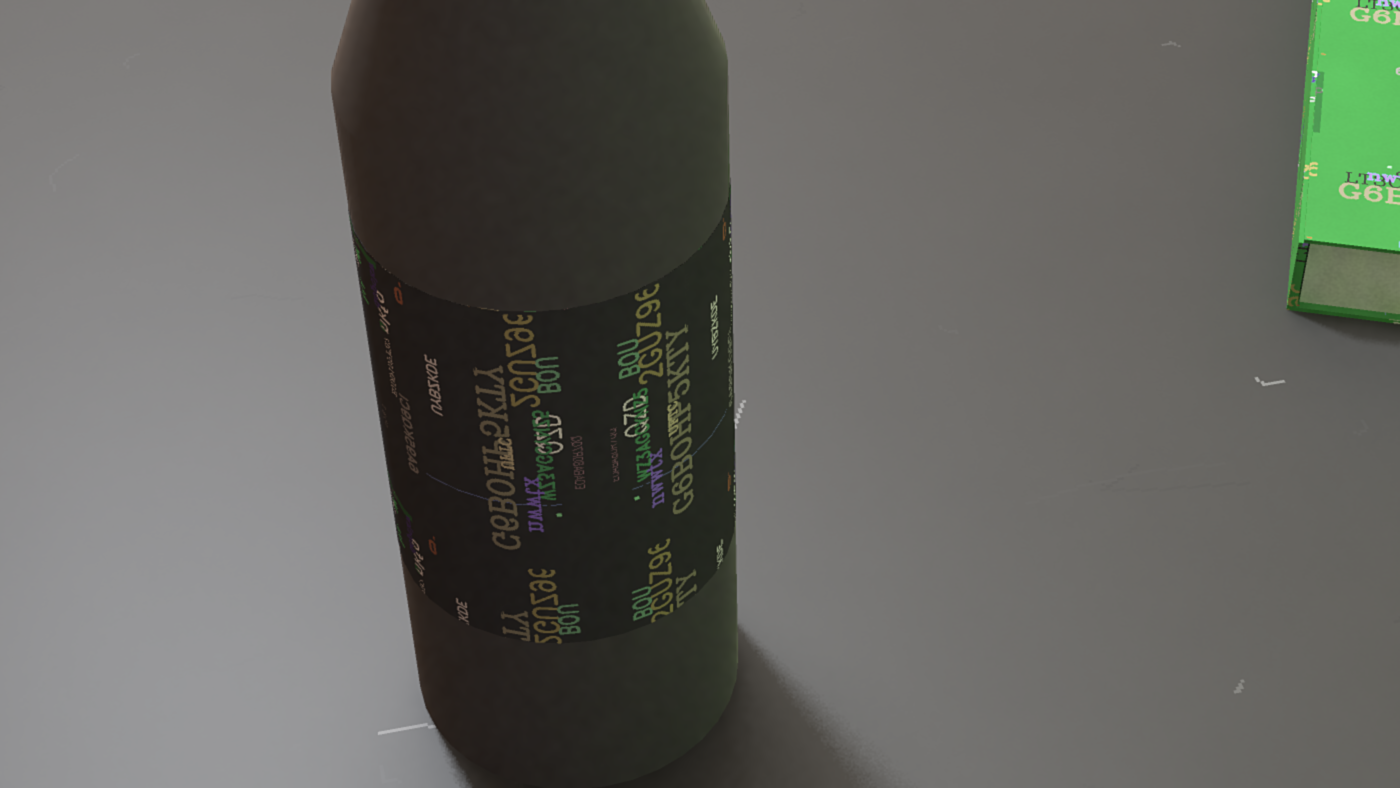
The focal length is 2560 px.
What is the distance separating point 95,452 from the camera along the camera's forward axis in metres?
0.526

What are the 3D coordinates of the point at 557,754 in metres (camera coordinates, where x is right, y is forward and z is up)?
(-0.025, 0.454, -0.064)

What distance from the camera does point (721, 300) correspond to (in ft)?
1.333

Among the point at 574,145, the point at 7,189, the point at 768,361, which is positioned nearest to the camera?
the point at 574,145

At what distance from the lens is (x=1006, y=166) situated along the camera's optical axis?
587mm

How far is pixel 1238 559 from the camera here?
1.632 ft

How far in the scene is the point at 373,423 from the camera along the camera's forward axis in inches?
20.87

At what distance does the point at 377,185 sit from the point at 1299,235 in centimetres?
23.7

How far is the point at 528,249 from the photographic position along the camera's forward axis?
0.373 m

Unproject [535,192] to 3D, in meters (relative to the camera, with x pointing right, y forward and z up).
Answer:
(-0.023, 0.366, 0.029)

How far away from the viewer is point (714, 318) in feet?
1.330

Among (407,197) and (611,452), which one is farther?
(611,452)

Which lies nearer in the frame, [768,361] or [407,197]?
[407,197]

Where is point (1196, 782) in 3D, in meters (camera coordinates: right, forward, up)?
(0.089, 0.459, -0.070)

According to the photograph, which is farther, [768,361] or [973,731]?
[768,361]

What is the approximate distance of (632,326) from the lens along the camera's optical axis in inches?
15.29

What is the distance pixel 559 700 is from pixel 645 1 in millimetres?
136

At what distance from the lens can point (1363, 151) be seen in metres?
0.556

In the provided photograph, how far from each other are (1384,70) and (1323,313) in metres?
0.066

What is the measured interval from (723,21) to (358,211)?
257mm

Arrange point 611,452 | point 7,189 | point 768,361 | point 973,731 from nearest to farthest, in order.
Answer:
1. point 611,452
2. point 973,731
3. point 768,361
4. point 7,189

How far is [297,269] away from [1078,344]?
17.2 cm

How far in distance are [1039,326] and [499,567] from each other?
0.556 ft
